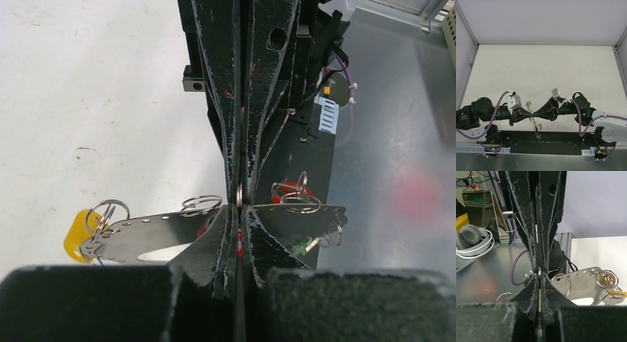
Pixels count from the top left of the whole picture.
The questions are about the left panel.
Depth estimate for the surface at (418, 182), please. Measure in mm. About 482 mm.
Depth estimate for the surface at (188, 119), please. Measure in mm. About 480 mm.
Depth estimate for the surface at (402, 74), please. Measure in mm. About 581 mm.
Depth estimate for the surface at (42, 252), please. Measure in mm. About 379 mm.
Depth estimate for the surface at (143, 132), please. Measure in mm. About 463 mm.
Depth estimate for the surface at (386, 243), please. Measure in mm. About 430 mm.
